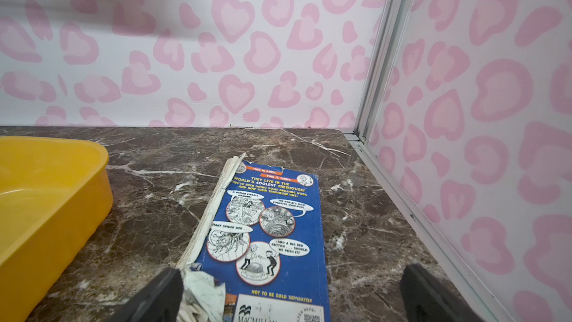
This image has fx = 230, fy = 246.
Q1. What is the current distance between the fingertips and the blue book?
A1. 0.120 meters.

